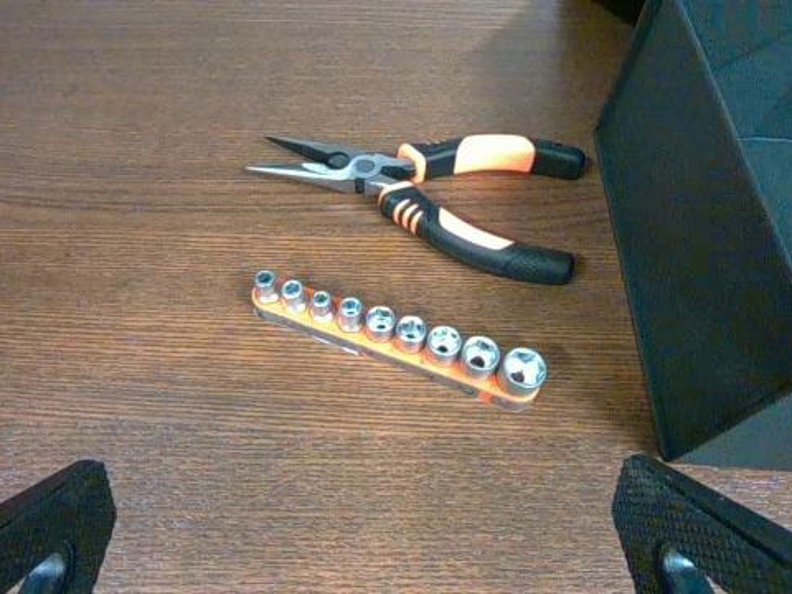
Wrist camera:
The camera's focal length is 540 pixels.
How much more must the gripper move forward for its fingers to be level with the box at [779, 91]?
about 197 mm
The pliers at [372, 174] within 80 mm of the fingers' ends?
no
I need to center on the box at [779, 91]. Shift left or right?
right
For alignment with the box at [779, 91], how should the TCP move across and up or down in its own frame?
right by 194 mm, up by 50 mm
